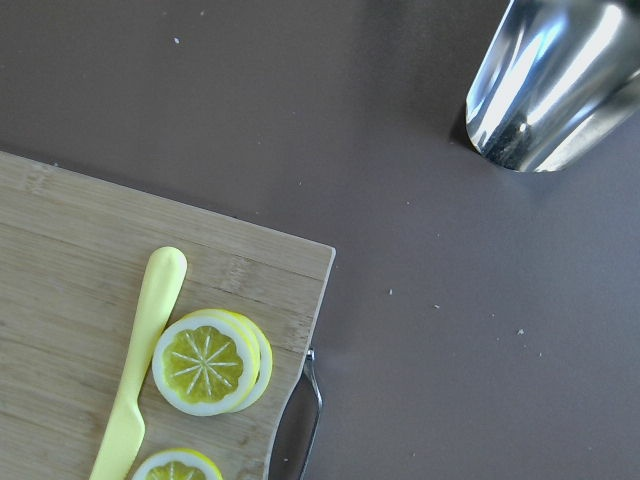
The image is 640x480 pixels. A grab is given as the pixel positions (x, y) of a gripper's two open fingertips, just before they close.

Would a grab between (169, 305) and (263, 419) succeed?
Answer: Yes

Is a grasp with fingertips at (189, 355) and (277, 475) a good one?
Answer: No

